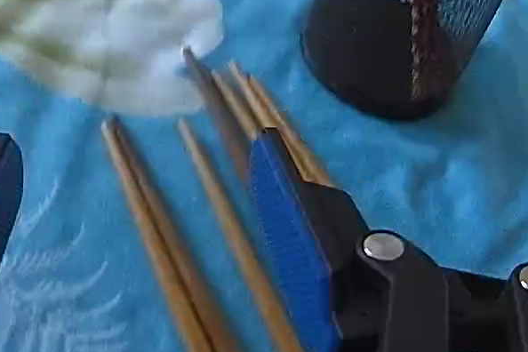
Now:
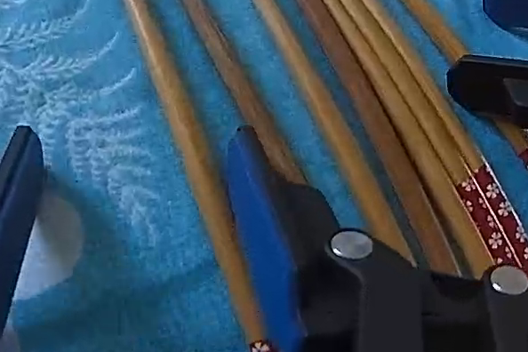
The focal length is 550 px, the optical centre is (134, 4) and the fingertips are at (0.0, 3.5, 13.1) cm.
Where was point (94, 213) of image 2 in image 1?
out of view
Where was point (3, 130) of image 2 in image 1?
[13, 343]
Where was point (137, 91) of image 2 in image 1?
[122, 312]
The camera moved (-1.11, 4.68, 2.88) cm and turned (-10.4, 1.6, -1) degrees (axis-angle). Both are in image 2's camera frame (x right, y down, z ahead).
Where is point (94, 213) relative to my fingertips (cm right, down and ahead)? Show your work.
Same point in image 1: out of view, so can't triangulate
Depth by eye ≈ 12.2 cm
Right of the camera ≈ -0.9 cm
Down from the camera ≈ 4.9 cm
From the fingertips = (right, down, depth) − fingertips = (-0.9, 4.9, 12.2) − (0.0, 3.5, 13.1) = (-0.9, 1.4, -0.9) cm
Would closing now pinch that exact spot? maybe
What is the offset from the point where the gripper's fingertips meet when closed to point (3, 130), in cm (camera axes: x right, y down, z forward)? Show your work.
Same point in image 1: (13, 343)
Lens distortion: too large to triangulate
Depth by eye ≈ 13.3 cm
Right of the camera ≈ -3.3 cm
Down from the camera ≈ 3.2 cm
From the fingertips = (right, down, depth) − fingertips = (-3.3, 3.2, 13.3) − (0.0, 3.5, 13.1) = (-3.3, -0.3, 0.2) cm
Would closing now pinch that exact spot? maybe
